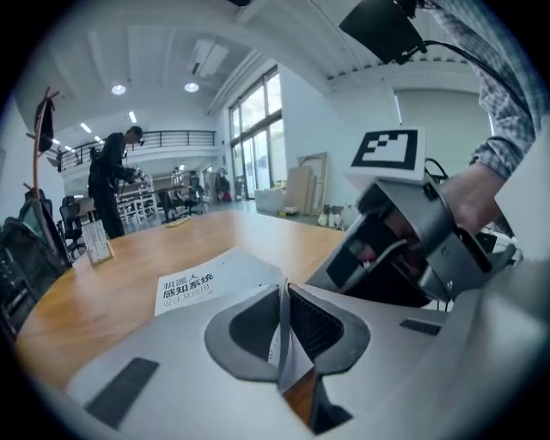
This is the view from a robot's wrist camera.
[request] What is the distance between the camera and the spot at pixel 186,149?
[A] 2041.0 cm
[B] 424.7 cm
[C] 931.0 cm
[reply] B
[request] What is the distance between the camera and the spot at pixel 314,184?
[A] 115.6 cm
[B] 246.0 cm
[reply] B
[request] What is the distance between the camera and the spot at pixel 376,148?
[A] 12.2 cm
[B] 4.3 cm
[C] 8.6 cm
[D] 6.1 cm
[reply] C
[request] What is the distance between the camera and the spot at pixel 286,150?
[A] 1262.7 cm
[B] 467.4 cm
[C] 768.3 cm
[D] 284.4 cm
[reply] D
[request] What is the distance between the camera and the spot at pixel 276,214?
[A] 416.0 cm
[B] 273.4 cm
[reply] B
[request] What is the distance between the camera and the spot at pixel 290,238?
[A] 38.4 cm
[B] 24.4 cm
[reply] A
